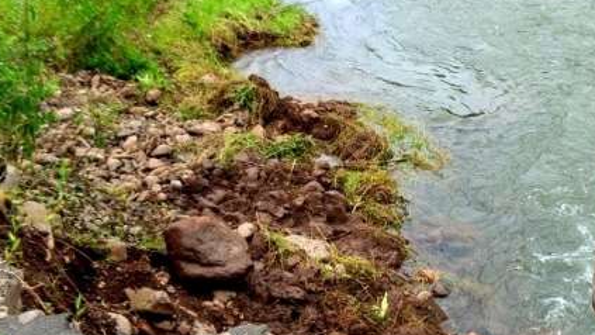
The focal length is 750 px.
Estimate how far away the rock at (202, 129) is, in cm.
689.8
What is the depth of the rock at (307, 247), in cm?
529.7
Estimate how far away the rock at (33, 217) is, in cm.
407.2
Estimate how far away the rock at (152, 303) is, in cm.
398.0
